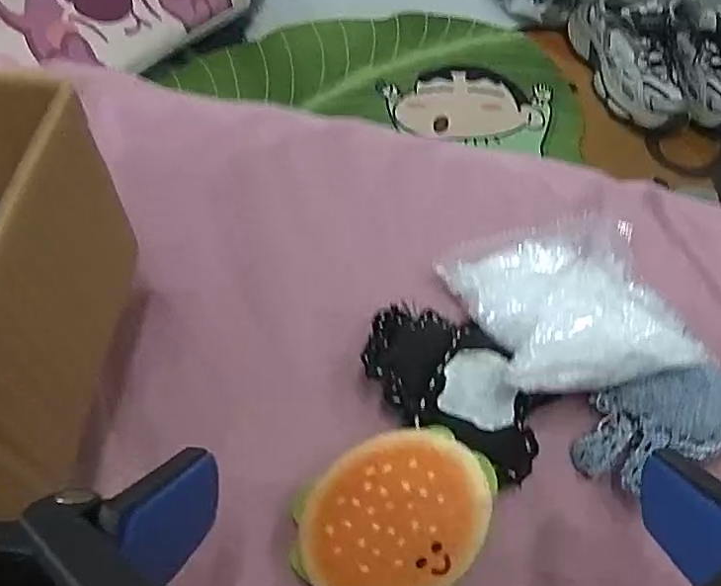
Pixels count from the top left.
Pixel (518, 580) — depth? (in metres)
About 0.210 m.
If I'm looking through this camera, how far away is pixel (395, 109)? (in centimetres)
About 91.8 cm.
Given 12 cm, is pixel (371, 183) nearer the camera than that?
No.
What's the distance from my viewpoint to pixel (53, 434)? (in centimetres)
About 17.6 cm.
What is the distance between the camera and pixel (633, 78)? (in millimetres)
About 924 mm.
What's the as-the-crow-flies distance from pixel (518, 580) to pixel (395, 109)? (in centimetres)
About 77.8 cm.
